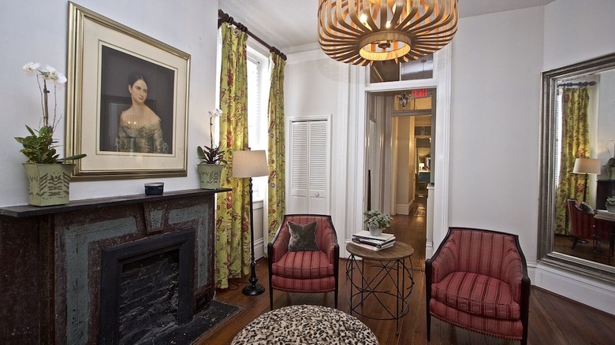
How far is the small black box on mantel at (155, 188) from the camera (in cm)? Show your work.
Endpoints: (144, 189), (164, 188)
Actual span ≈ 15.1 cm
Apparent span = sqrt((164 - 144)^2 + (189 - 188)^2) = 20 px
Focal length ≈ 300 px
Distance from the camera = focal length * actual span / apparent span = 300 * 15.1 / 20 = 226.5 cm
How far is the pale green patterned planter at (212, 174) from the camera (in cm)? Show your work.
Endpoints: (197, 167), (224, 167)
Actual span ≈ 25.6 cm
Apparent span = 224 - 197 = 27 px
Distance from the camera = focal length * actual span / apparent span = 300 * 25.6 / 27 = 284.4 cm
